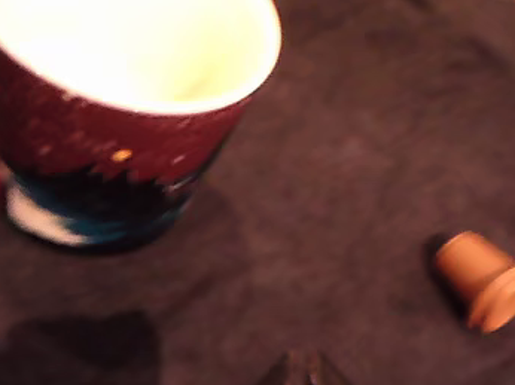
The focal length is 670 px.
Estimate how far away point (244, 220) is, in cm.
24.7
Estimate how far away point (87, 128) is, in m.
0.16
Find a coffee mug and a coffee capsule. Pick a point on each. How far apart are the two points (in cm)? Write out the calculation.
Coffee mug: pixel (113, 55), depth: about 22.2 cm
Coffee capsule: pixel (485, 280), depth: about 24.8 cm
Difference in the image plane: about 15.2 cm
Depth difference = 24.8 - 22.2 = 2.6 cm
Straight-line distance = sqrt(difference in the image plane^2 + depth difference^2) = sqrt(15.2^2 + 2.6^2) = 15.4 cm
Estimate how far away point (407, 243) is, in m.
0.27
